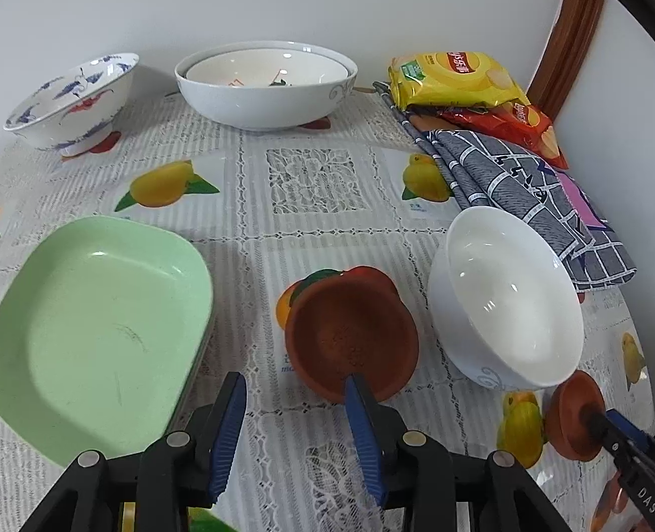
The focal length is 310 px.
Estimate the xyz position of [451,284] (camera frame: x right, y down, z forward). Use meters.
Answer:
(0.061, 0.008, 0.144)

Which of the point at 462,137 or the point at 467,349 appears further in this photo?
the point at 462,137

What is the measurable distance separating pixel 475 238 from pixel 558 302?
79 millimetres

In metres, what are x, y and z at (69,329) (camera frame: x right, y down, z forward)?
(-0.157, 0.034, 0.138)

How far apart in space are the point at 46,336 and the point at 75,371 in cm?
3.7

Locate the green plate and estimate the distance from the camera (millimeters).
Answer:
(95, 331), 142 millimeters

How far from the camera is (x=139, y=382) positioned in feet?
0.438

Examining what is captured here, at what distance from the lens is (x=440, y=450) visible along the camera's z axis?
6.8 centimetres

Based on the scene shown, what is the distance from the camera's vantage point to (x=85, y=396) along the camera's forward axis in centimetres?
12.0

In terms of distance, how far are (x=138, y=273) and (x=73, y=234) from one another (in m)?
0.059

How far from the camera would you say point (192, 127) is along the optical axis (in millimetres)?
292

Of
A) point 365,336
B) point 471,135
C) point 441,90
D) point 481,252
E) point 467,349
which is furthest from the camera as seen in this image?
point 441,90

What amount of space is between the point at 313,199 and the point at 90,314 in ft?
0.605

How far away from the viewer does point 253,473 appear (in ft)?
0.424

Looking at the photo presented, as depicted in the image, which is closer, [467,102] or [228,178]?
[228,178]

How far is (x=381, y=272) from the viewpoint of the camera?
0.704 ft

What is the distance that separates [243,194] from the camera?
237mm

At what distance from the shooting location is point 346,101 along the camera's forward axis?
372 mm
